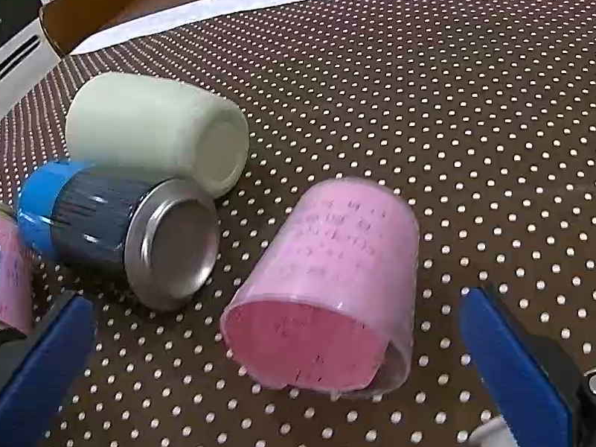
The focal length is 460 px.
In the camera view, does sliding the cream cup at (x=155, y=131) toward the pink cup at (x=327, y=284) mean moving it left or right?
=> right
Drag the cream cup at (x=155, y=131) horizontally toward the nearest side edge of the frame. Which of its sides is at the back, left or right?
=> right
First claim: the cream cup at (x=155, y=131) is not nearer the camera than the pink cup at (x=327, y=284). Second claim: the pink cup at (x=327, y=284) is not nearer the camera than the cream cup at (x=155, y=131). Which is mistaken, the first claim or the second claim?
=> the second claim
